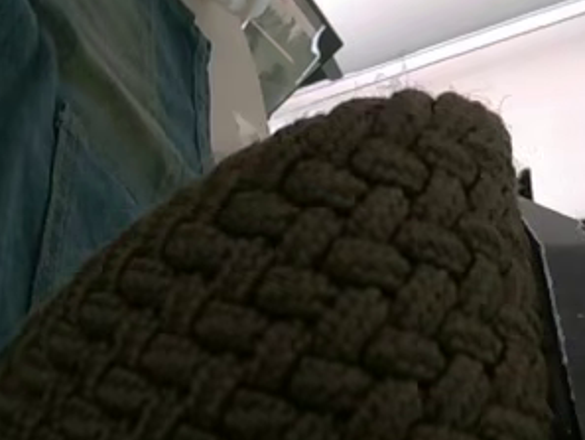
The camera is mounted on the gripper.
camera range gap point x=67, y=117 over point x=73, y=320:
26.8 centimetres
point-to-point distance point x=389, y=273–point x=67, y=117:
30.0 centimetres
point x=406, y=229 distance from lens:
6.3 centimetres
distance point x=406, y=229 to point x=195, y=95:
49.6 centimetres
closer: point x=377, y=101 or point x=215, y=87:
Point x=377, y=101
